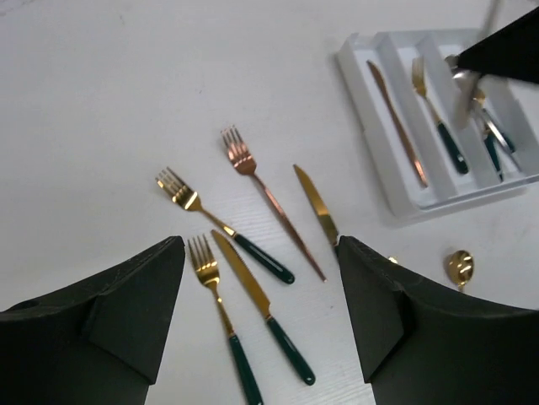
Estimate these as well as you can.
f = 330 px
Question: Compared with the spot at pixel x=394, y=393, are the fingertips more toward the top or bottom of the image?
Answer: top

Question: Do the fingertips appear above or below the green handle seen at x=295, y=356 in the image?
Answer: above

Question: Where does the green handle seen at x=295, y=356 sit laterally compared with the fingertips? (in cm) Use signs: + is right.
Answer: 3.1

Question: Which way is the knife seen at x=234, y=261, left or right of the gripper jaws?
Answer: left

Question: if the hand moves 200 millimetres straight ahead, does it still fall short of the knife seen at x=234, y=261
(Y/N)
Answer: N

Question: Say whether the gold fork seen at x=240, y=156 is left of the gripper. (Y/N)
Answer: Y

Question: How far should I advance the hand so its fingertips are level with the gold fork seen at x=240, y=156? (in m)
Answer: 0.220

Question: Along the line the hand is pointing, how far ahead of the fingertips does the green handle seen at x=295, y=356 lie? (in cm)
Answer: 1.6

